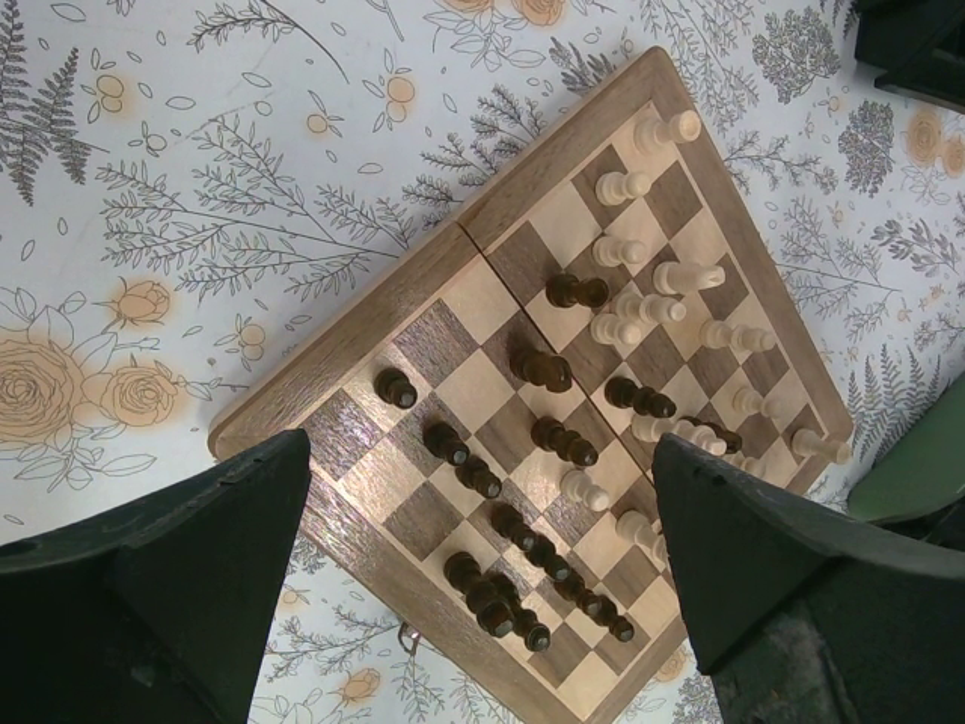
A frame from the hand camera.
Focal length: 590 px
Operator: Looking at this photo, what's the depth of the chessmen at column 561, row 441? Roughly is fine.
Robot: Approximately 279 millimeters.
Operator: Tell the distance of the fingers tips to the board at column 447, row 317. Roughly is fine.
Robot: Approximately 128 millimeters.
Operator: Is the chessmen at column 561, row 441 leftward or rightward of the gripper?
Robot: Right.
